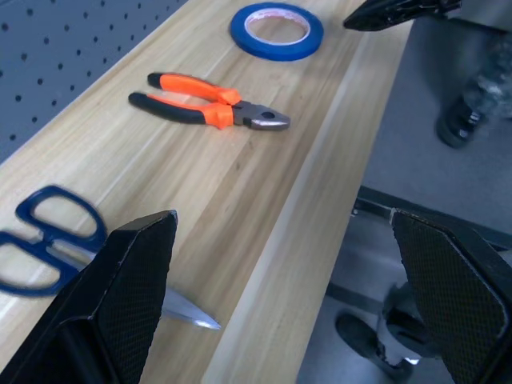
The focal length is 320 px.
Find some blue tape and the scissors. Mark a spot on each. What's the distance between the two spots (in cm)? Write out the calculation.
Blue tape: at (254, 46), depth ≈ 35.7 cm
Scissors: at (177, 306), depth ≈ 20.9 cm
Offset across the image ≈ 24.9 cm
Depth offset = 35.7 − 20.9 = 14.8 cm
Distance = √(offset across the image² + depth offset²) = √(24.9² + 14.8²) = 29.0 cm
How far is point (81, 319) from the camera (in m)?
0.057
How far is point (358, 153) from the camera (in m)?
0.290
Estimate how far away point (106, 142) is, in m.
0.285
